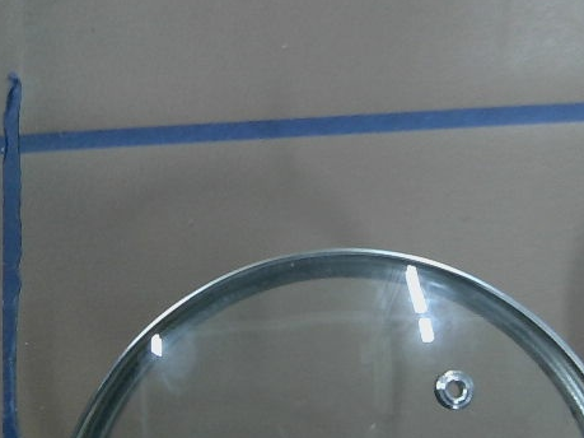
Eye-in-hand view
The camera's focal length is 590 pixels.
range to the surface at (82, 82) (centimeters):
31.6
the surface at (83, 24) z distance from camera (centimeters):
32.0
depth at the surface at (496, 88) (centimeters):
30.0
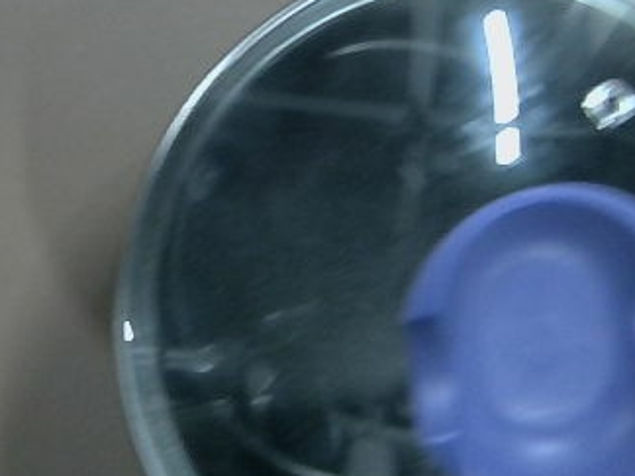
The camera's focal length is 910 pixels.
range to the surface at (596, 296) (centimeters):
19.3
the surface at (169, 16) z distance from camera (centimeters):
29.6
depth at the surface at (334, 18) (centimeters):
23.6
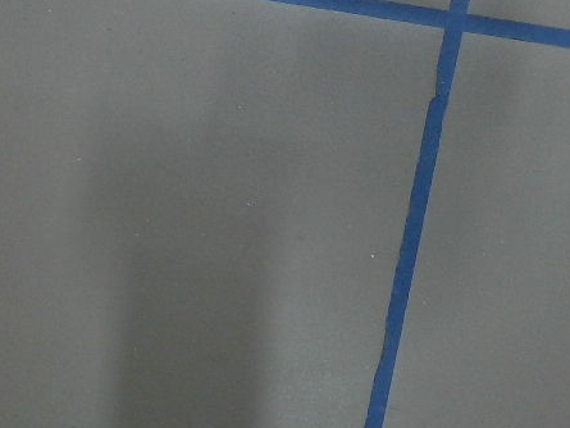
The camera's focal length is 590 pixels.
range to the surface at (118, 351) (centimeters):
35.8
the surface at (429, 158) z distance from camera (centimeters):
34.1
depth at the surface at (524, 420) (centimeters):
34.8
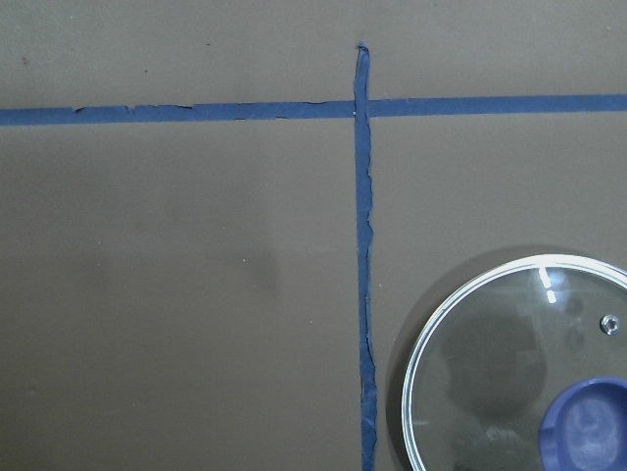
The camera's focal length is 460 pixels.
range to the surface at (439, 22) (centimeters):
26.4
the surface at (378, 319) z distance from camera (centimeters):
26.6
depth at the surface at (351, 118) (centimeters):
26.5
